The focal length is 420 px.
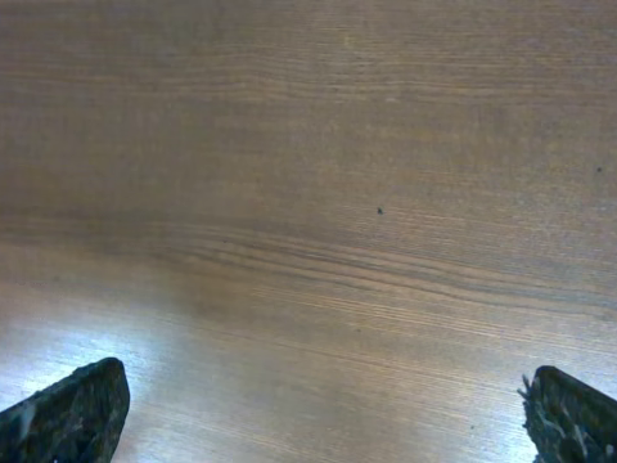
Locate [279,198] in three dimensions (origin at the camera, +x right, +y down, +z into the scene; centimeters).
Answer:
(-2.7, -3.2, 40.4)

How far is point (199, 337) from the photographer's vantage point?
43.5 cm

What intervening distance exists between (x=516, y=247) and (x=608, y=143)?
10.9 centimetres

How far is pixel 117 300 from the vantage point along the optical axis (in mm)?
465

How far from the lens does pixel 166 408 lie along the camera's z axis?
1.475ft

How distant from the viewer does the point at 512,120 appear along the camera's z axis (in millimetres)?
340

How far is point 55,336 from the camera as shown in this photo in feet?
1.61

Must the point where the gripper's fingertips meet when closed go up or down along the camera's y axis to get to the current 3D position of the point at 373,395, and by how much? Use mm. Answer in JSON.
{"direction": "down", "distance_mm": 117}

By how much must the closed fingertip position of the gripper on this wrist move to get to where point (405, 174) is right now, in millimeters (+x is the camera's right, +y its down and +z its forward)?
(82, -86, 273)

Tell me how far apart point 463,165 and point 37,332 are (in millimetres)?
502

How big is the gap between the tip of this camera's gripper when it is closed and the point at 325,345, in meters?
0.31

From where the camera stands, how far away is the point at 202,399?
1.431 ft

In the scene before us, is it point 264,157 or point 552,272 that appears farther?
point 264,157

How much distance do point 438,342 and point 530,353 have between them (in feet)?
0.25

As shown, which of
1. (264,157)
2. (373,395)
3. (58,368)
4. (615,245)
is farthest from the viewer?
(58,368)

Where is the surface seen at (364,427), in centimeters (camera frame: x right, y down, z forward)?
(5.2, 18.3, 38.5)

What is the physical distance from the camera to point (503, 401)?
34.7 centimetres

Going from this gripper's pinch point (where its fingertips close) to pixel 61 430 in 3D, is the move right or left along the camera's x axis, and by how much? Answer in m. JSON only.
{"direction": "left", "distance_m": 0.048}

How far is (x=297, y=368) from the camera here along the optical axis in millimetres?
403

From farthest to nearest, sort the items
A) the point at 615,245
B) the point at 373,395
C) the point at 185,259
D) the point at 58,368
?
the point at 58,368 > the point at 185,259 > the point at 373,395 > the point at 615,245

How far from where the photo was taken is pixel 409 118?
0.37 meters

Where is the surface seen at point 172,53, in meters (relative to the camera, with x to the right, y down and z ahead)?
(-0.139, -0.184, 0.437)

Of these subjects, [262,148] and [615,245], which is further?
[262,148]

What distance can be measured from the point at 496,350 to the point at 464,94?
0.22 m

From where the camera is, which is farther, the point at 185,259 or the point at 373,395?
the point at 185,259

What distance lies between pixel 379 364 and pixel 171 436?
0.792 ft

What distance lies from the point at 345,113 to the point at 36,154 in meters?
0.36
